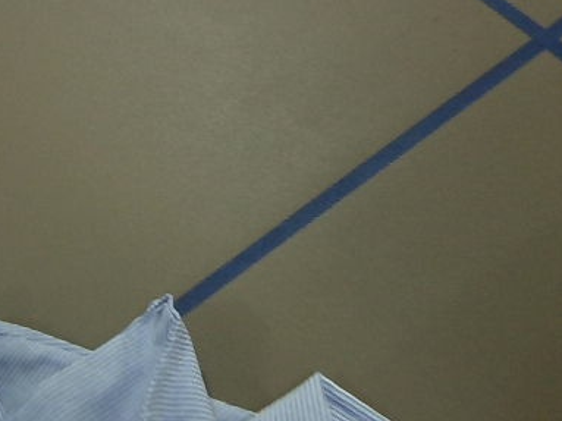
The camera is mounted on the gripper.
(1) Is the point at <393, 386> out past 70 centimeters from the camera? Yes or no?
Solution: No
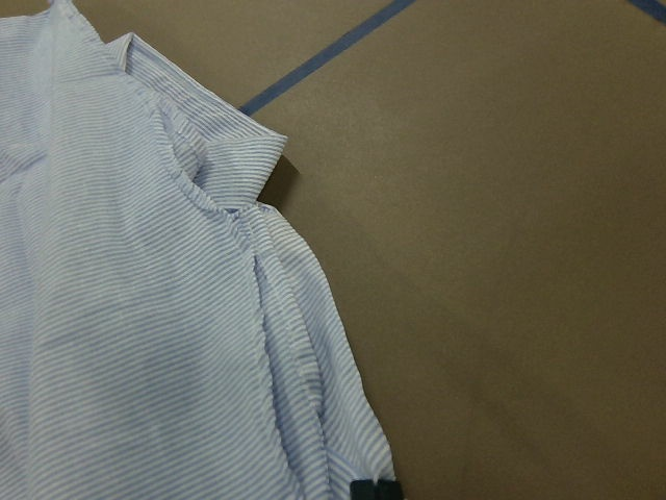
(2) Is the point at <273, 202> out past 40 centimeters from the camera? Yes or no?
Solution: No
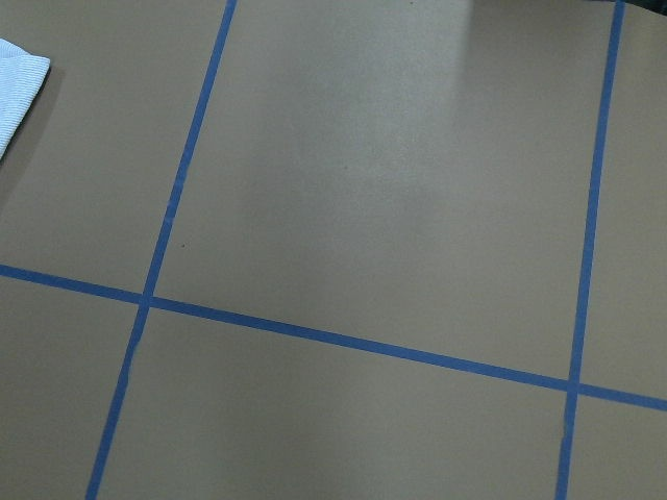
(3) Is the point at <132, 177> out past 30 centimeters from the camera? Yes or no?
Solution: Yes
